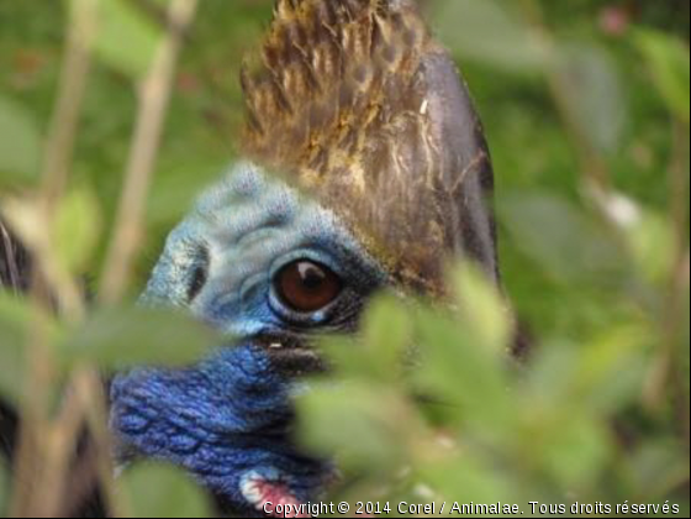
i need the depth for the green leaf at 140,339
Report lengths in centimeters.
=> approximately 87.4 cm
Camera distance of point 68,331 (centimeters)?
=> approximately 87.7 cm
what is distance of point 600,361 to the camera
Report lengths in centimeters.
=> approximately 87.1 cm
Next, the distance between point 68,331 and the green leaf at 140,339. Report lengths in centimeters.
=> approximately 2.0 cm
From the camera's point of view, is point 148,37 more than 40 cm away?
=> yes
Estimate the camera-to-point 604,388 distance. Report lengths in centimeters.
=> approximately 87.5 cm
